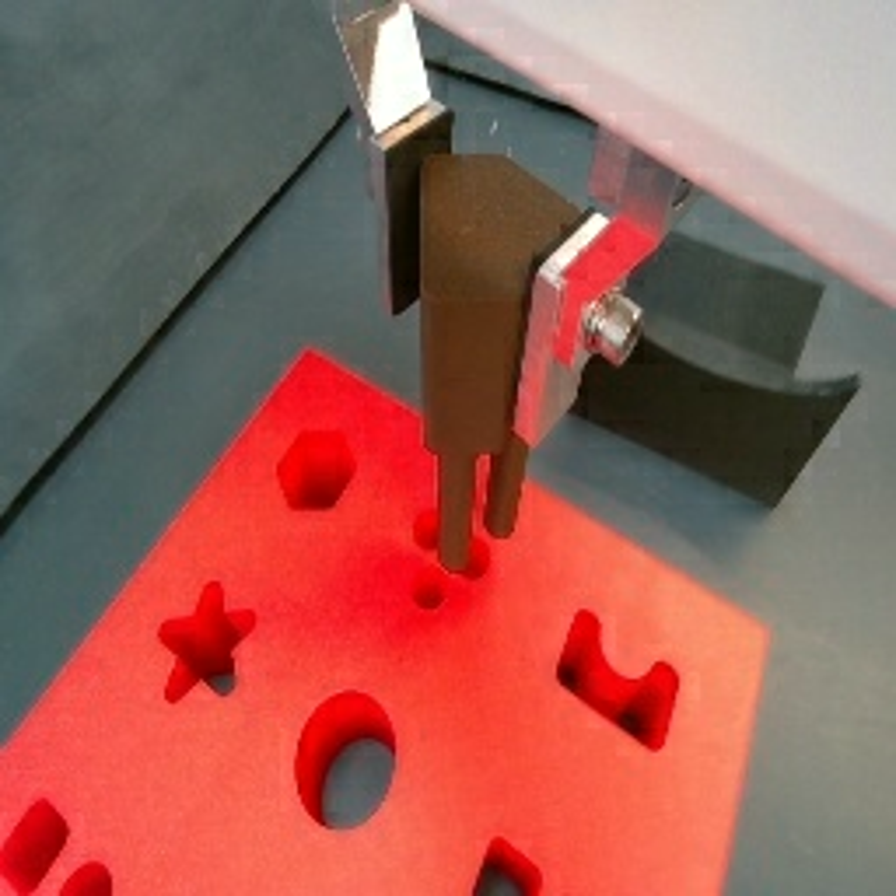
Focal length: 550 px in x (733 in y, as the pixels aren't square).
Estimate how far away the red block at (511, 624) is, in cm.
21.6
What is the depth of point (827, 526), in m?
0.29
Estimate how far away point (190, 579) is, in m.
0.22
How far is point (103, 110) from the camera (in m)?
0.33
